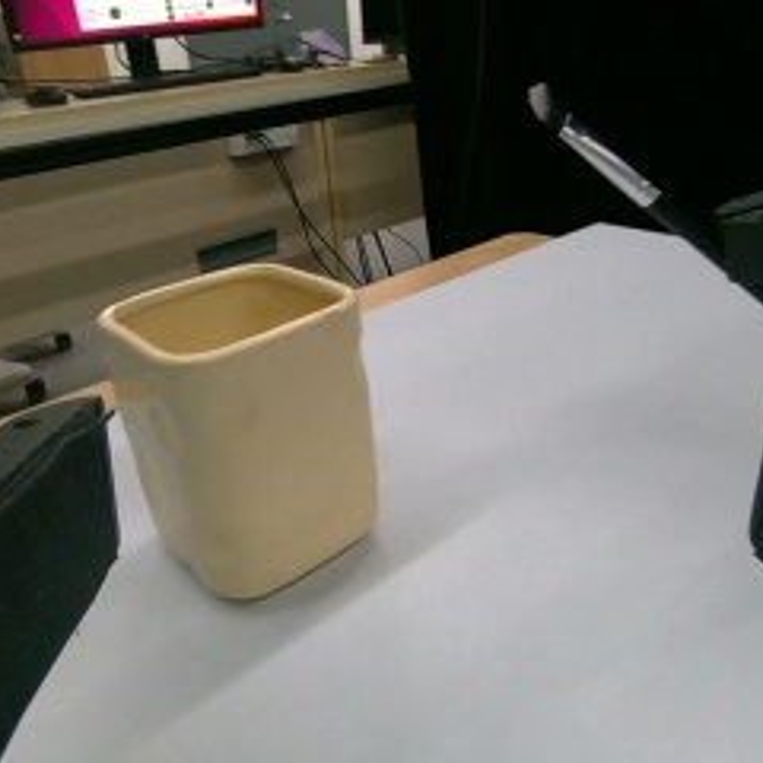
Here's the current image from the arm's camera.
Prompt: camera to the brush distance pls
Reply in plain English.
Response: 224 mm.

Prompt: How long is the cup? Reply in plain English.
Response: It's about 133 mm long.

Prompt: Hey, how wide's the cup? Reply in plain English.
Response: It's about 93 mm across.

